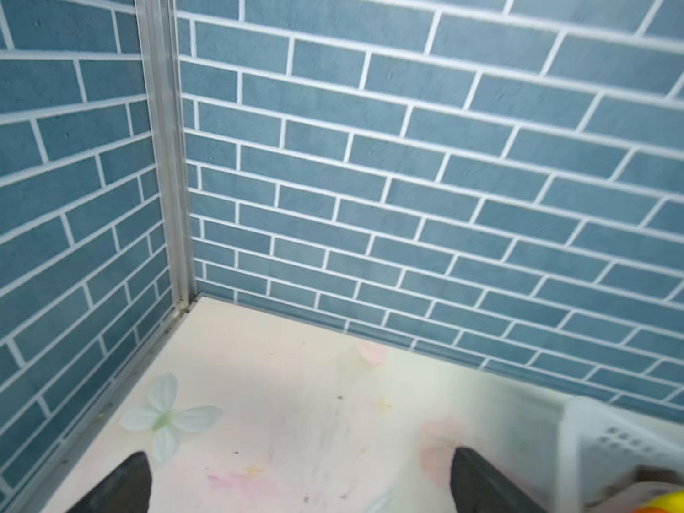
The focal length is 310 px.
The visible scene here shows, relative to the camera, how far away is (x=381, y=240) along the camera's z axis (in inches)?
19.14

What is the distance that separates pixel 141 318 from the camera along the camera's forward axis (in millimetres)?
439

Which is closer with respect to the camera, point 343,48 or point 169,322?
point 343,48

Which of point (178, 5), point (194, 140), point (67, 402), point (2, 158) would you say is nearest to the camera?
point (2, 158)

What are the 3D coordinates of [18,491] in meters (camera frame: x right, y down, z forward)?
(-0.349, 0.236, 0.268)

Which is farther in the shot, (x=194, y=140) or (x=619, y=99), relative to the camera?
(x=194, y=140)

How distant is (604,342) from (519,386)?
136 mm

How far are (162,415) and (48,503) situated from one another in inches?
4.77

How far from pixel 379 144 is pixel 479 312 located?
300 millimetres

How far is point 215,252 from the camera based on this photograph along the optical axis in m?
0.519

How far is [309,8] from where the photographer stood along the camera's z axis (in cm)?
36.1

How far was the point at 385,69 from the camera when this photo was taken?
0.384m

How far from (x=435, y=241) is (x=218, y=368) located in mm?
361

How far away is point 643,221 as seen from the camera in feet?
1.455

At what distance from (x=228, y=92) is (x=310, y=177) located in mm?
149

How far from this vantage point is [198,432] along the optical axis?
0.334 m

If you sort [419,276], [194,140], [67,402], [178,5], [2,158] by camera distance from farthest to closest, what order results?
[419,276] > [194,140] > [178,5] > [67,402] > [2,158]

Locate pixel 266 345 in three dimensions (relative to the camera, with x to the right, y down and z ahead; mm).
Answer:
(-124, 134, 471)

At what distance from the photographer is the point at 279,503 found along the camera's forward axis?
0.301 metres

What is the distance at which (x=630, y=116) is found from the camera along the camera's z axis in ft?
1.284

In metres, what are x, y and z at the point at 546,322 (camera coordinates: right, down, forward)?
(0.314, 0.099, 0.522)

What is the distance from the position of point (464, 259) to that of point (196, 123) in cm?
43.1

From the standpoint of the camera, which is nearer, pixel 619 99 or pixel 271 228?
pixel 619 99
